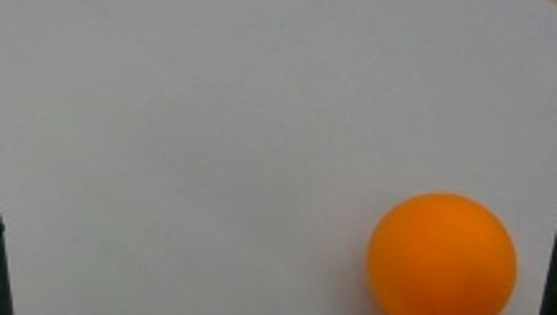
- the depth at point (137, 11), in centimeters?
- 23.3 centimeters.
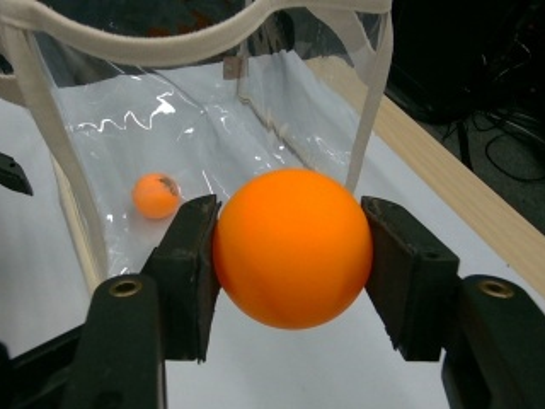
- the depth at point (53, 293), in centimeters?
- 27.5 centimeters.
